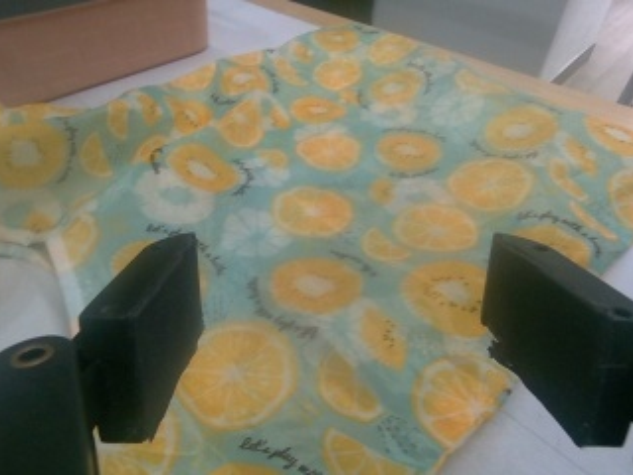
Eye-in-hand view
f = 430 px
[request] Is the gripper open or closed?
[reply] It is open
[request] Can you measure the spot at pixel [12, 84] to the cloth located at [361, 216]? Roughly is fine.
[reply] 31cm
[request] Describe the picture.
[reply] A wrist camera view shows two dark gripper fingers over a green cloth printed with orange and yellow fruit slices, with part of a reddish-brown box behind it.
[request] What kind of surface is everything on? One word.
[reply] Table
[request] In this image, which is closer: the spot at pixel [12, 84] or the spot at pixel [331, 173]?
[reply] the spot at pixel [331, 173]
[request] Can you tell how far the spot at pixel [238, 343] is from the camera? Roughly is fine.
[reply] 20cm
[request] In this image, which is closer: the cloth located at [361, 216] or the spot at pixel [610, 398]?
[reply] the spot at pixel [610, 398]
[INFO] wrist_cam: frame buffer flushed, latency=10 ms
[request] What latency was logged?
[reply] The logged latency was 10 ms.
